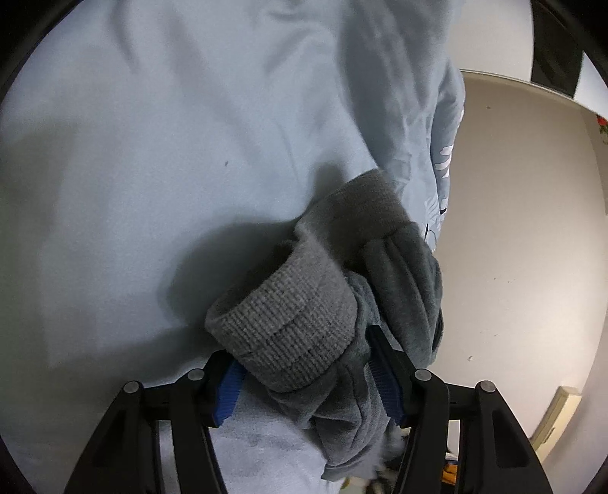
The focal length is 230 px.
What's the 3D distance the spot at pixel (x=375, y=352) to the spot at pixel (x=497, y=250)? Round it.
approx. 76 inches
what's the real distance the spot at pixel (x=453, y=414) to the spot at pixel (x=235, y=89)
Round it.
approx. 6 inches
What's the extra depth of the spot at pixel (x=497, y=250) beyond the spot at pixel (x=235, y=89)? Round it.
approx. 50 inches
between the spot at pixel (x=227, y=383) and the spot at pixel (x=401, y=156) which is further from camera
the spot at pixel (x=401, y=156)
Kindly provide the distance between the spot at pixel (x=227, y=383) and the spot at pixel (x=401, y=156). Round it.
approx. 8 inches
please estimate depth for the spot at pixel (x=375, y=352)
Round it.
approx. 4 inches
